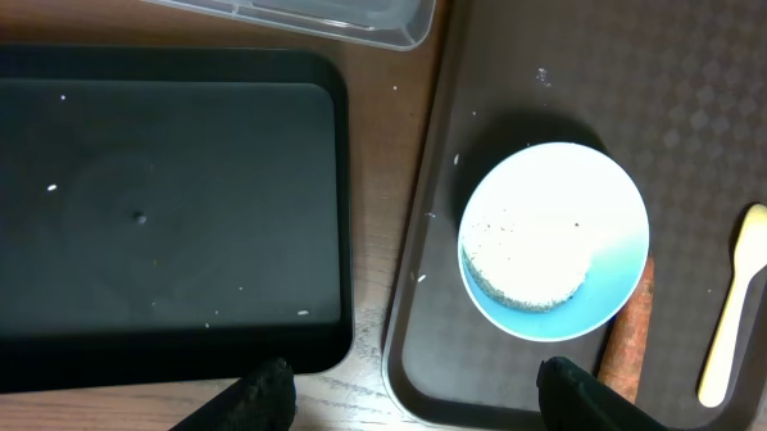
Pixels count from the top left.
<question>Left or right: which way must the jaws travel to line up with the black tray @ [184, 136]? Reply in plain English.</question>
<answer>To grasp the black tray @ [184, 136], the jaws have to slide left.</answer>
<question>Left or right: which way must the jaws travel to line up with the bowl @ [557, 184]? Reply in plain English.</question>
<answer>To grasp the bowl @ [557, 184], the jaws have to slide right.</answer>
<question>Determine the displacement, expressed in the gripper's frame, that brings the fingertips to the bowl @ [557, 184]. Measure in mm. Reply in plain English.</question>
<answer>Using the gripper's own axes, the move from the fingertips to the bowl @ [557, 184] is 97 mm right, 22 mm down and 194 mm forward.</answer>
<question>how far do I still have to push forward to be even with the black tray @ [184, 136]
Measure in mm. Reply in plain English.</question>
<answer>For the fingertips to be even with the black tray @ [184, 136], the arm must advance 188 mm.</answer>
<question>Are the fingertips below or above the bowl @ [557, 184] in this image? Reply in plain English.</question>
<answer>In the image, the fingertips are below the bowl @ [557, 184].</answer>
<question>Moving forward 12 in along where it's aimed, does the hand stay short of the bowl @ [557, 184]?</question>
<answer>no</answer>
